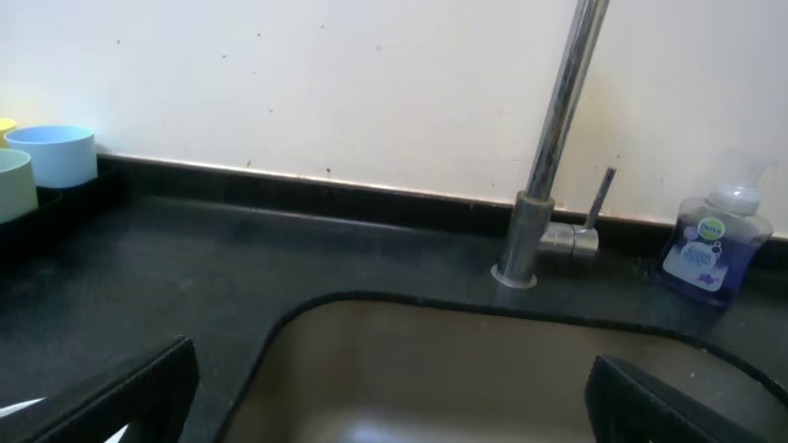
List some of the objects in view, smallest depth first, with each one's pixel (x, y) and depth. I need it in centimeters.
1. stainless steel sink: [350, 372], 37.9 cm
2. metal faucet: [531, 231], 39.9 cm
3. black tray: [58, 212], 41.3 cm
4. purple soap bottle: [714, 240], 42.4 cm
5. white object: [736, 199], 42.5 cm
6. light blue cup: [62, 156], 43.2 cm

